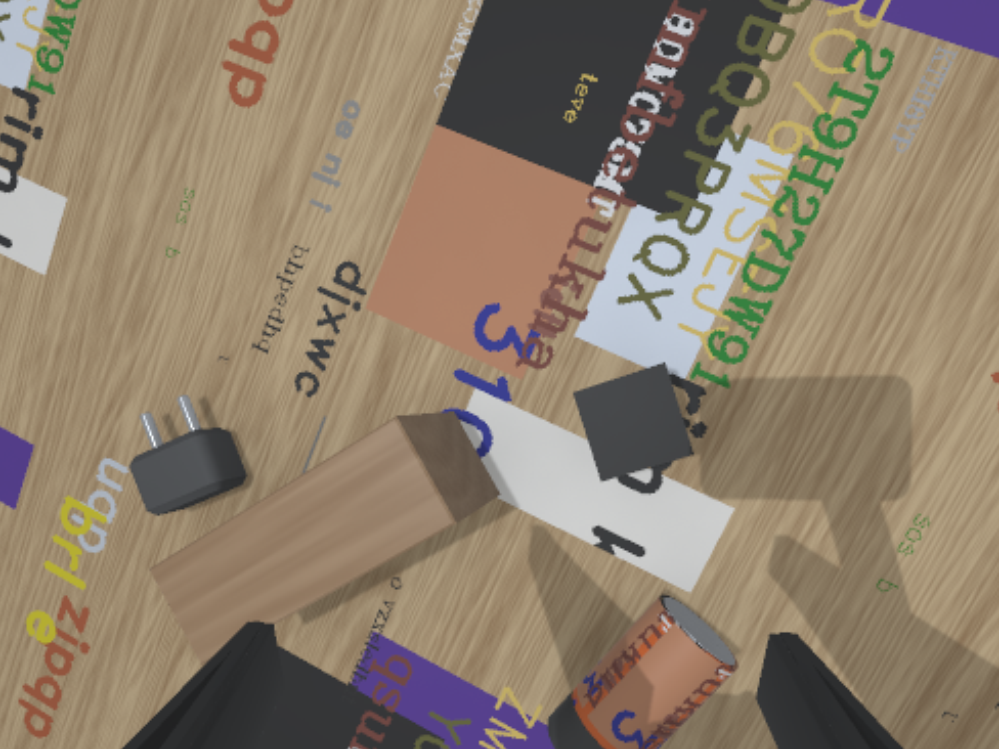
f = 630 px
In the camera picture, the jaws need to travel toward the battery at <639, 694> by going down.
Projected onto the approach axis, the distance from the fingertips to the block at <326, 529> comes to 0.09 m.
Measured at the fingertips, my distance to the block at <633, 422> is 0.11 m.
In the wrist camera image, pointing straight at the spot at pixel <658, 177> requires the gripper to move up.
